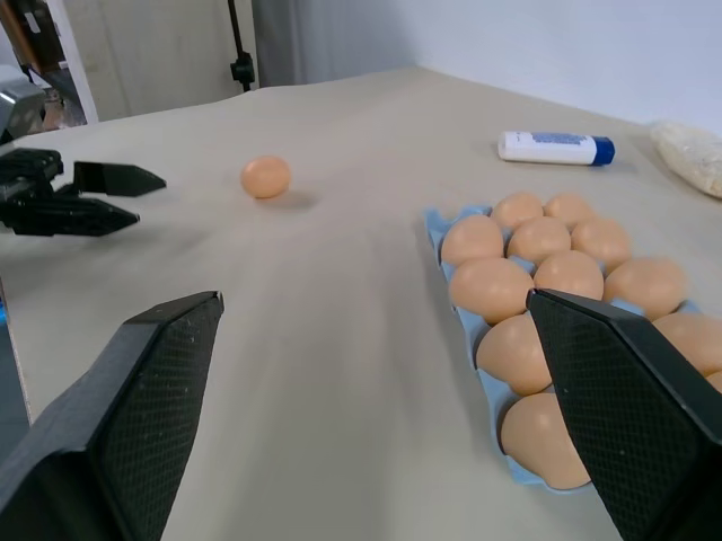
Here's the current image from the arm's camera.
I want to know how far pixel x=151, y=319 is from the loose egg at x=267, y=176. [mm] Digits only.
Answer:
368
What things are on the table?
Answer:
Eggs, a blue egg tray, a white tube and a pale bag-like item
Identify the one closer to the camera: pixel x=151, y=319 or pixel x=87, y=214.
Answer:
pixel x=151, y=319
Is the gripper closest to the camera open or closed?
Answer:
Open
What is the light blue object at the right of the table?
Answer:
An egg tray
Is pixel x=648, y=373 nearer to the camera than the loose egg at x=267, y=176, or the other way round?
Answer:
pixel x=648, y=373
